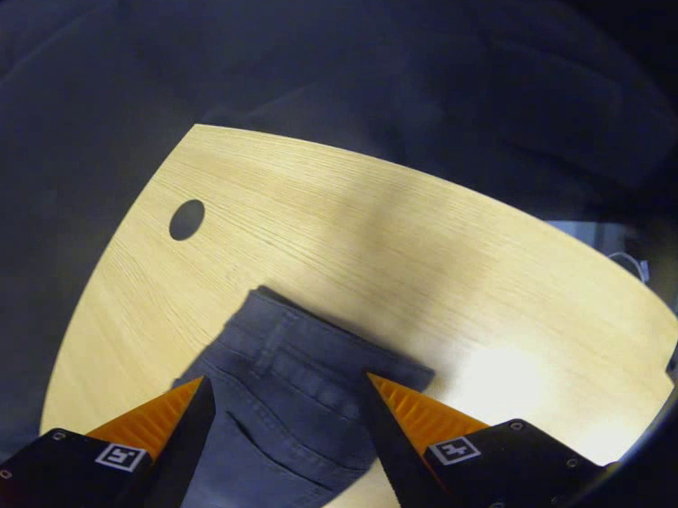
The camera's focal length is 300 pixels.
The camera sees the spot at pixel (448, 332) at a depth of 0.158 meters.
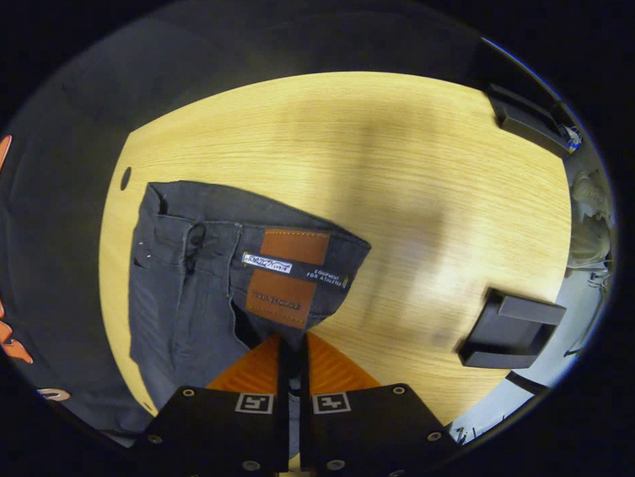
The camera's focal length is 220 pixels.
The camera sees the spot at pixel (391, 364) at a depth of 0.119 meters.
